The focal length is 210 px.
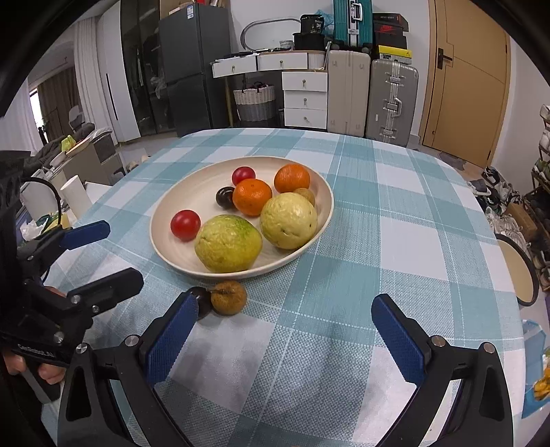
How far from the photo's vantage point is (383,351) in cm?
13.1

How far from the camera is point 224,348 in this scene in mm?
139

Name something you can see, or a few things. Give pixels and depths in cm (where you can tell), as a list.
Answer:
- brown fruit [229, 297]: 14.6 cm
- table [395, 213]: 23.8 cm
- round stool [519, 272]
- cream plate [163, 230]: 20.8 cm
- dark plum [203, 301]: 14.3 cm

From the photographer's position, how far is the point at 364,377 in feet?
0.389

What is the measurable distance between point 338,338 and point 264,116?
192.6 cm

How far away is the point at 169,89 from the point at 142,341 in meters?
2.463

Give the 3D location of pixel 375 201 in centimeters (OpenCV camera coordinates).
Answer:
(11.9, -4.7, 25.6)

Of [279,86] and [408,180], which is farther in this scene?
[279,86]

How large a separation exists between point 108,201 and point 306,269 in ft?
1.292

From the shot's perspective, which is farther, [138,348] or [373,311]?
[373,311]

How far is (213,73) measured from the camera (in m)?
1.414

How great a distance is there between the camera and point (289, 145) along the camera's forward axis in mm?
392

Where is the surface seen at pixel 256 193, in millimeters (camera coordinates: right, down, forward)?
(-30, -46, 214)

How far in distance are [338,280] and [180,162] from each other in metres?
0.380

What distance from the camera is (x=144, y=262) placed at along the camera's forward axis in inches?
7.81

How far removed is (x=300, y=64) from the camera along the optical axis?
3.971 ft

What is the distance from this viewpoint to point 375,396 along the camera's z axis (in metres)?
0.107

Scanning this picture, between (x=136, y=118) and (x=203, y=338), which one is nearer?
(x=203, y=338)
